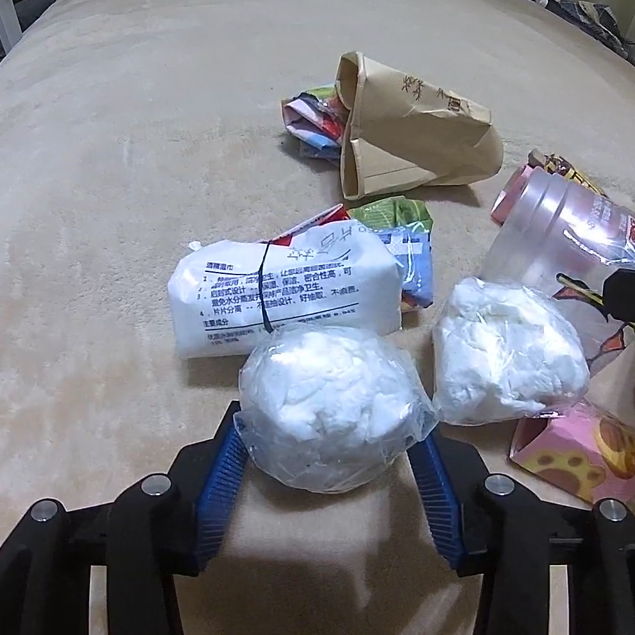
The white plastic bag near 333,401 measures 5 cm across.
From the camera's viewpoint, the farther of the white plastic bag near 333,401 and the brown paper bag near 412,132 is the brown paper bag.
